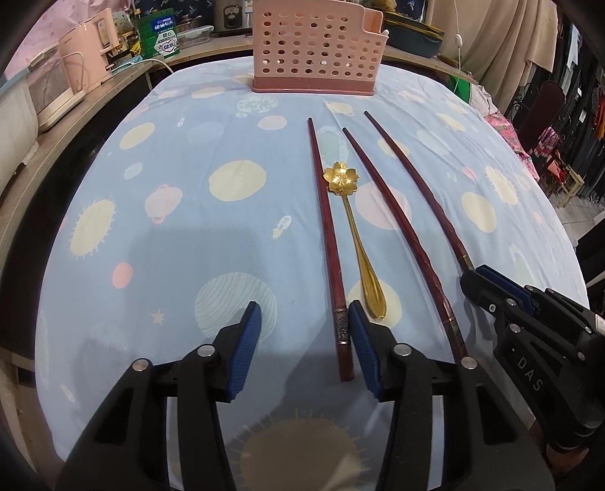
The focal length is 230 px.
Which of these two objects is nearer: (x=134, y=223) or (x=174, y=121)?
(x=134, y=223)

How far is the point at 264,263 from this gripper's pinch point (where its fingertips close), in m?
0.035

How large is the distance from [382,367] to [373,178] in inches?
5.98

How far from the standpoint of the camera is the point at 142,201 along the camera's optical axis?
16.0 cm

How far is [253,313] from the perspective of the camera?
0.354ft

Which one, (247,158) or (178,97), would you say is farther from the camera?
(178,97)

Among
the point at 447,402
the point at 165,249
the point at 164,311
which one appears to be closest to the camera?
the point at 447,402

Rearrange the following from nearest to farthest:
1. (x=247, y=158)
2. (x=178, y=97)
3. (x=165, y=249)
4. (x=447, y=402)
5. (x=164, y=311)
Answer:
(x=447, y=402) < (x=164, y=311) < (x=165, y=249) < (x=247, y=158) < (x=178, y=97)

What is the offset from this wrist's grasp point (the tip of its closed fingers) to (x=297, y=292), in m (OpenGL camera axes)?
(-0.003, 0.007, -0.001)

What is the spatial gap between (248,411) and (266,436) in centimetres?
1.7

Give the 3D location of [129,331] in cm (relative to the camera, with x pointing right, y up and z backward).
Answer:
(-10.9, -5.4, -10.8)

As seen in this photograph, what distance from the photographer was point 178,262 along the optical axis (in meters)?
0.135

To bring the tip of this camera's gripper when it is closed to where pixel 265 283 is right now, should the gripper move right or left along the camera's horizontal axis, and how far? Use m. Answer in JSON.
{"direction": "left", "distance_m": 0.022}

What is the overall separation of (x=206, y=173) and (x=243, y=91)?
6.92 inches

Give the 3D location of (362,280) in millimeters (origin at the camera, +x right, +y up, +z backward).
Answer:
(36, -21, -137)

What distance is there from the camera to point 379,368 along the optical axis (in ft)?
0.232

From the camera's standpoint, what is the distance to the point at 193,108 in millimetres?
237

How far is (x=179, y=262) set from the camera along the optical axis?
0.135 metres

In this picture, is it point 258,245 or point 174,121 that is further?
point 174,121

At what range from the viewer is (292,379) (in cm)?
10.6

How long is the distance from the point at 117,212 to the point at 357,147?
0.746 feet

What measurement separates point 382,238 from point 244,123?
183mm

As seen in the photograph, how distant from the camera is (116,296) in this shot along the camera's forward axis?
11.8 cm

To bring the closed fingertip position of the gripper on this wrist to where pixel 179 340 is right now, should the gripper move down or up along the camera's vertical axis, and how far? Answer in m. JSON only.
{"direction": "down", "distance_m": 0.020}

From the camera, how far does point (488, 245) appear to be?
15.7 centimetres

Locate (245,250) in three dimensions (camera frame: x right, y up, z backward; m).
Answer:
(-0.036, -0.003, -0.143)

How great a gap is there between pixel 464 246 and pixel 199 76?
1.574ft
